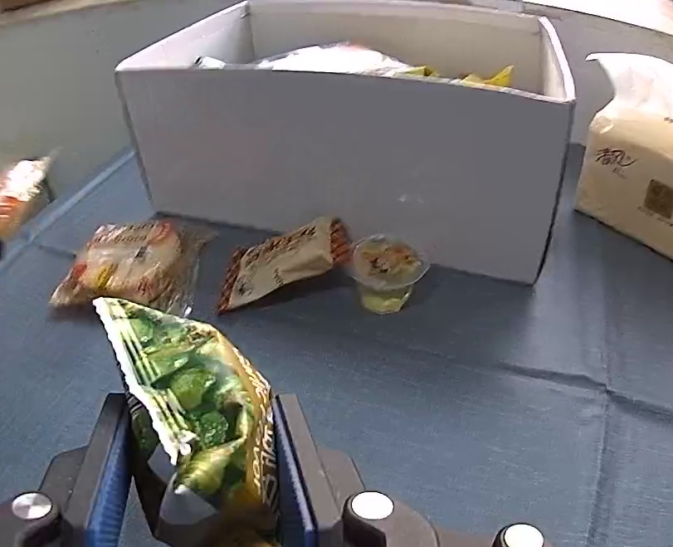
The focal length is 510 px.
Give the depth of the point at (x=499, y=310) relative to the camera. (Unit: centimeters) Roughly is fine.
30 cm
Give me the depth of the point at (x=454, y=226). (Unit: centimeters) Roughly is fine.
30 cm
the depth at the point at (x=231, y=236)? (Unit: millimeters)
354 mm
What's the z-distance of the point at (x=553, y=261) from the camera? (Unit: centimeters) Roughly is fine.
33 cm
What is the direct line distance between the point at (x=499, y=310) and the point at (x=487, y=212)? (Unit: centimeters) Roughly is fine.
6 cm
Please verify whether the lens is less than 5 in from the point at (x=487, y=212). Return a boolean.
false
